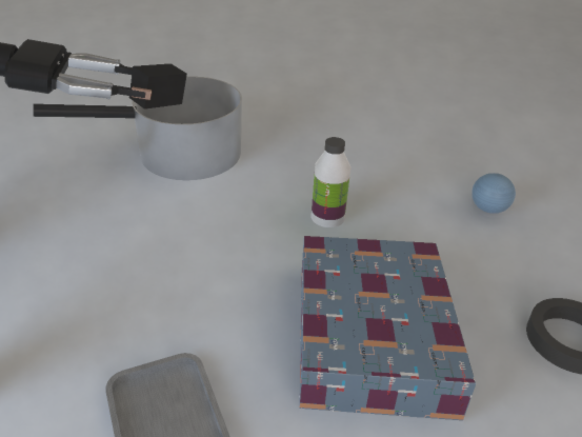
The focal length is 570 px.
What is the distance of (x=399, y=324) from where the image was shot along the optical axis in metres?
0.69

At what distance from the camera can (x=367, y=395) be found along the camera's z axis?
0.65 m

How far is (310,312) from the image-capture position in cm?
69.5

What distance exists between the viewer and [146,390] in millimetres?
671

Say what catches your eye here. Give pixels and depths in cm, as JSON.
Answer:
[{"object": "bottle", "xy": [330, 184], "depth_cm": 88.1}, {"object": "box", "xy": [380, 331], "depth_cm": 67.8}, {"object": "ball", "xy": [494, 193], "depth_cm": 93.9}, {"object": "tray", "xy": [166, 423], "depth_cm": 63.9}]

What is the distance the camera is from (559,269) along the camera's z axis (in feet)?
2.89

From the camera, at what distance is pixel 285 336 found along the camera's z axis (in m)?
0.75

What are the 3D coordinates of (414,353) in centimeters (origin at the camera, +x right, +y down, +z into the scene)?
(13.5, 14.8, 65.6)

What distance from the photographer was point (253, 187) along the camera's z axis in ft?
3.32

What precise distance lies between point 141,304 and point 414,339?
1.180 ft

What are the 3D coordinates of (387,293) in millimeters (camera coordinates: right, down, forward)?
(119, 92, 727)

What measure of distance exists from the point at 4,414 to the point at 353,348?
1.303ft

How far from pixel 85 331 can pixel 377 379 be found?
373 mm

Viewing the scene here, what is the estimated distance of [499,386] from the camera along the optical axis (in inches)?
27.89

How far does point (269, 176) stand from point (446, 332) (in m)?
0.47
